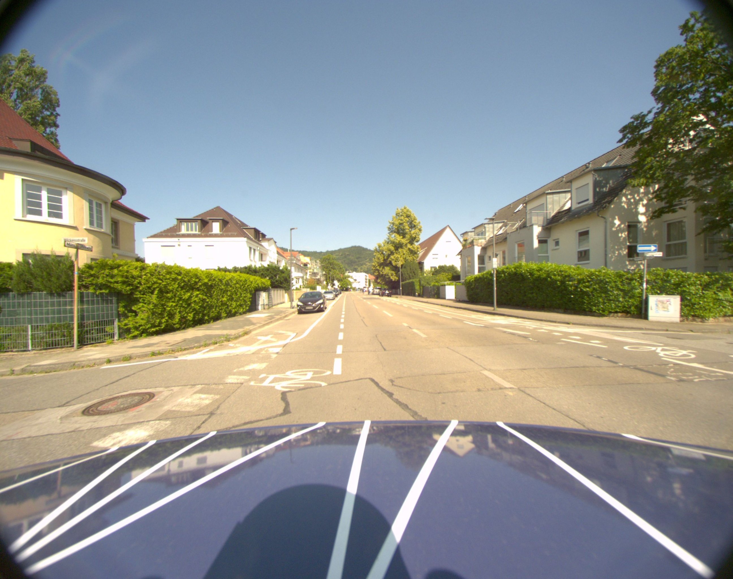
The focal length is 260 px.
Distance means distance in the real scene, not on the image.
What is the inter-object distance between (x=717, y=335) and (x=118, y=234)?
30278 mm

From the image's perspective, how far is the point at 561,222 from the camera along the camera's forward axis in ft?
61.6

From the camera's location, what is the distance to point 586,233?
19.2 metres

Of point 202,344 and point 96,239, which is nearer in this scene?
point 202,344

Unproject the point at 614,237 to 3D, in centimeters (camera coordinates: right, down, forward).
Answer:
(1517, -340, 1586)

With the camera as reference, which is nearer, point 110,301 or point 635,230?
point 110,301

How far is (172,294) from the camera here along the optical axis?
360 inches

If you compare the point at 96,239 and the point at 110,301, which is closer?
the point at 110,301

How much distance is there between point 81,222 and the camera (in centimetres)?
1206

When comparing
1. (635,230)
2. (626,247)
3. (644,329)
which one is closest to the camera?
(644,329)

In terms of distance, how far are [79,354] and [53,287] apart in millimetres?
1822

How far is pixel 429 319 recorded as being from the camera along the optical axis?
13255 mm

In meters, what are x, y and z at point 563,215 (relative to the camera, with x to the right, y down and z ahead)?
(14.82, -5.84, 19.54)

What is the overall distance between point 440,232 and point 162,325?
59828 millimetres

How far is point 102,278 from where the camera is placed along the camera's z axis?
7258mm

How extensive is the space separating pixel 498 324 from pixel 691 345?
5348 mm

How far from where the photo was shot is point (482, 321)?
41.3ft

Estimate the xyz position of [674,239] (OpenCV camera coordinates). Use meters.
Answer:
(19.05, -3.30, 16.01)

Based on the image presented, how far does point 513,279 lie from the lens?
55.5 ft

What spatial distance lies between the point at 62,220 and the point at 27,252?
182cm

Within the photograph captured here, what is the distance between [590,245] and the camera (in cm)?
1721

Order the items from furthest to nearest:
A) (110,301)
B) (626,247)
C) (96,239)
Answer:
(626,247)
(96,239)
(110,301)

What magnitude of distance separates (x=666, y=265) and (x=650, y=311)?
30.9 ft
